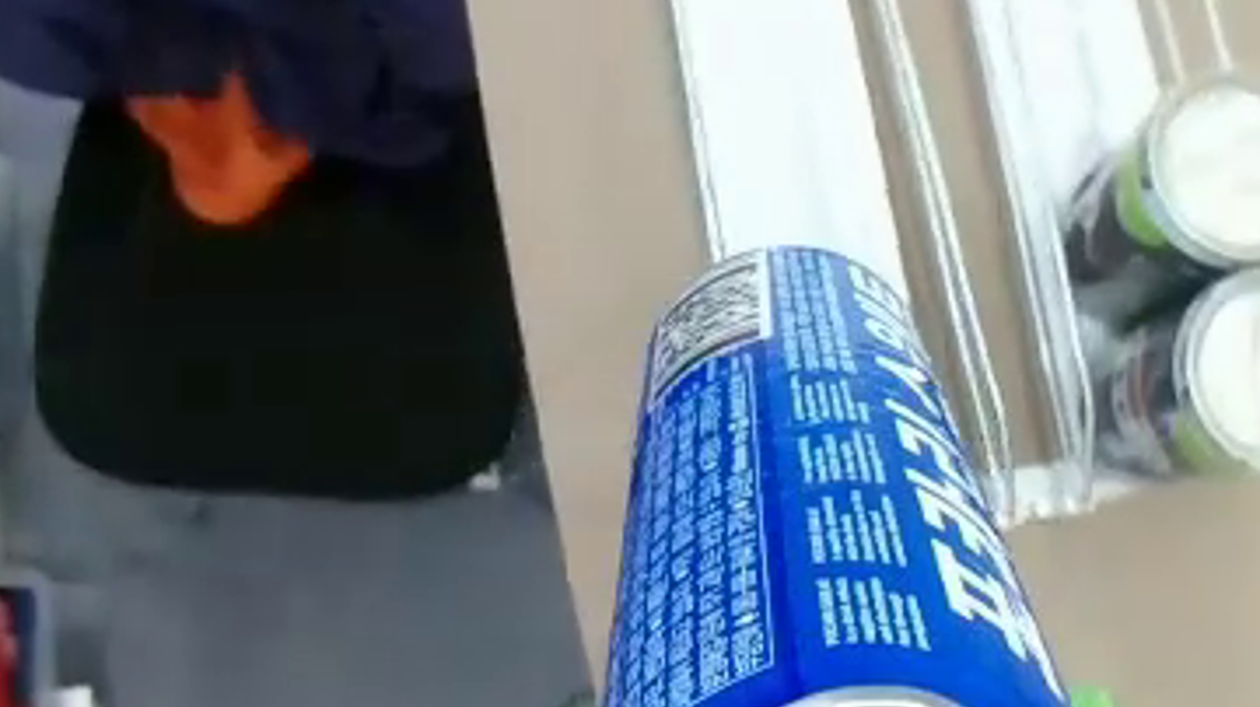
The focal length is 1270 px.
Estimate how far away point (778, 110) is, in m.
0.486
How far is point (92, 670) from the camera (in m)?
1.363
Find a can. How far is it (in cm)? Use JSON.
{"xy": [1247, 383], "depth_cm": 33.1}
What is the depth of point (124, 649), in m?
1.365
